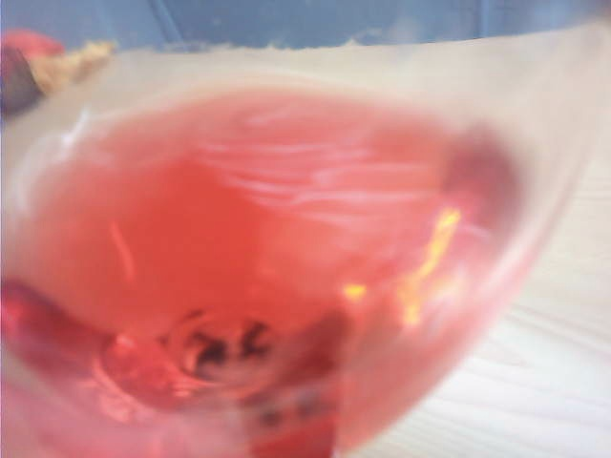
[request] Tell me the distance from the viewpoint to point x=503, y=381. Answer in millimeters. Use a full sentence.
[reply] The z-distance from the camera to point x=503, y=381 is 219 mm.
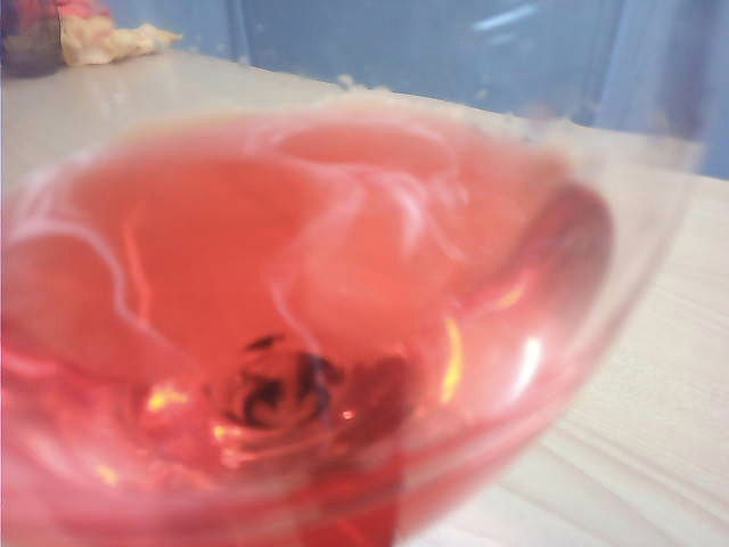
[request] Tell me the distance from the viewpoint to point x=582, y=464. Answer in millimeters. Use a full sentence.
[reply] The z-distance from the camera to point x=582, y=464 is 188 mm.
